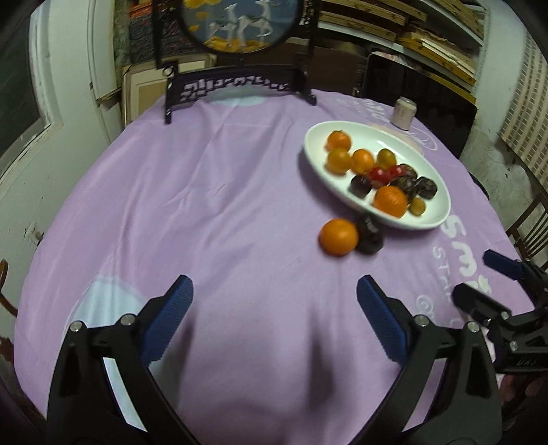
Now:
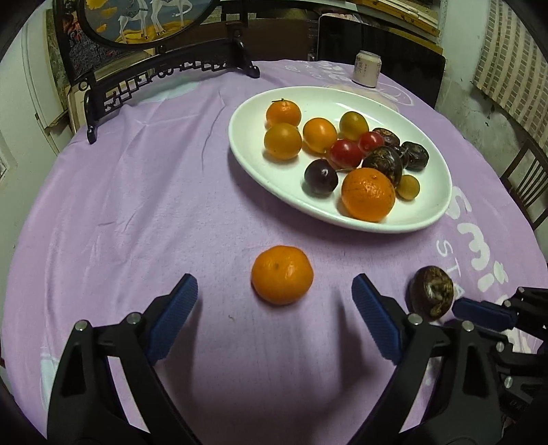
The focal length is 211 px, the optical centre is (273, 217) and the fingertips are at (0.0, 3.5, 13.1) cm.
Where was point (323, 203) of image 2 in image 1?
[361, 201]
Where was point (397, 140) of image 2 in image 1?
[416, 174]
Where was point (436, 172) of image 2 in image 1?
[440, 200]
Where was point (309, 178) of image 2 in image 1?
[353, 184]
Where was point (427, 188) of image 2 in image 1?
[432, 209]
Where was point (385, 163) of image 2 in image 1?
[404, 186]
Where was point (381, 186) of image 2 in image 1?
[399, 197]
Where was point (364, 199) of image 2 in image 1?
[387, 203]
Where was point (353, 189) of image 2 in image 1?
[381, 196]
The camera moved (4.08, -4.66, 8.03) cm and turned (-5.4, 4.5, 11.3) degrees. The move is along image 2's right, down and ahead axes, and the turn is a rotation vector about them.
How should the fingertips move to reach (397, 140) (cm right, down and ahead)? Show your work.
Match in image 1: (416, 174)
Lens distortion: too large to triangulate
Depth: about 21.5 cm
Right of the camera: about 15.3 cm
Down from the camera: about -9.5 cm
From the fingertips = (right, down, depth) - fingertips = (15.3, -9.5, 21.5) - (0.0, 3.5, 13.1) = (15.3, -13.0, 8.4) cm
Between the fingers? no
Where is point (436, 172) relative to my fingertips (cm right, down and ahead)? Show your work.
Match in image 1: (440, 200)
Lens distortion: too large to triangulate
Depth: about 19.0 cm
Right of the camera: about 19.1 cm
Down from the camera: about -5.3 cm
From the fingertips = (right, down, depth) - fingertips = (19.1, -5.3, 19.0) - (0.0, 3.5, 13.1) = (19.1, -8.8, 5.9) cm
Between the fingers? no
